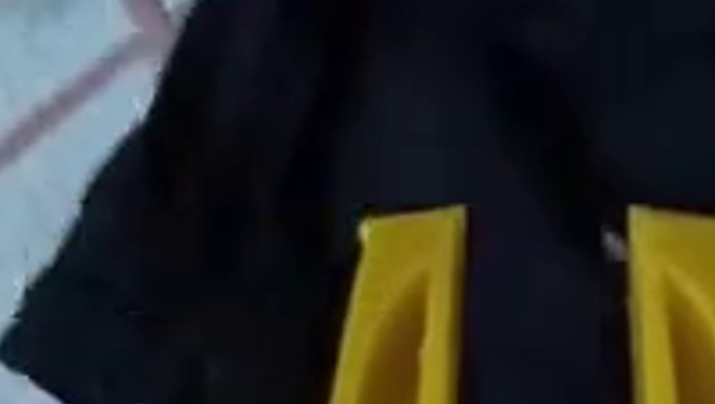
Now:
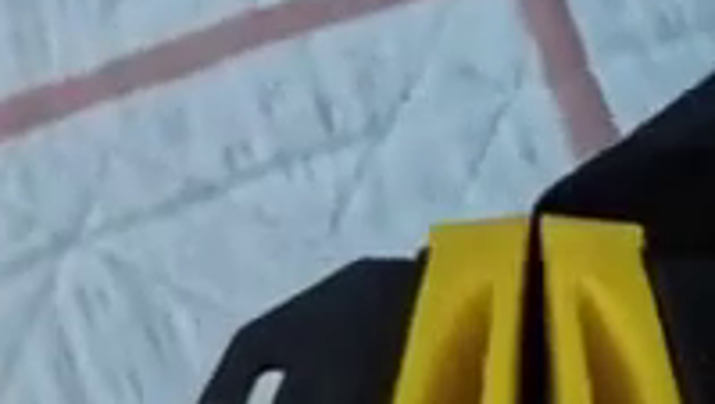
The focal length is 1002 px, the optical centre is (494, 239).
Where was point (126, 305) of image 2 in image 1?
out of view
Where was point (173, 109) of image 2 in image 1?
out of view
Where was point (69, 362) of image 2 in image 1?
out of view
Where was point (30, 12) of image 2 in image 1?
out of view
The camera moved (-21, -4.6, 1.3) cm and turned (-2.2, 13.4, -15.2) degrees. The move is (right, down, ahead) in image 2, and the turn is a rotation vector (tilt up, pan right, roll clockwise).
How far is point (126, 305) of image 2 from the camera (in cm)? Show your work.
Match in image 1: out of view, so can't triangulate
Depth by eye ≈ 31.2 cm
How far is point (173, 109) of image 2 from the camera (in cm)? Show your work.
Match in image 1: out of view, so can't triangulate
Depth by eye ≈ 32.3 cm
